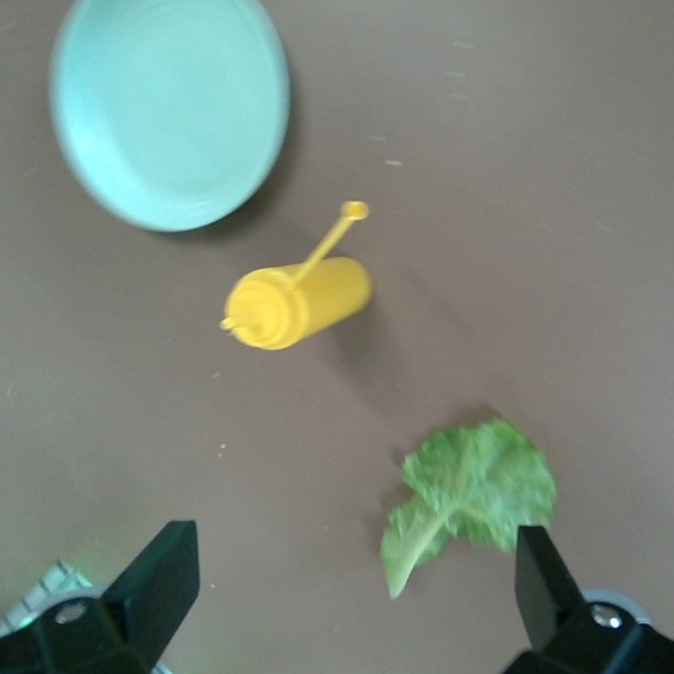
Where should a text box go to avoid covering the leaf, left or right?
Left.

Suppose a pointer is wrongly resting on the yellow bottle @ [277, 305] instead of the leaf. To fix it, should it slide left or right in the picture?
Right.

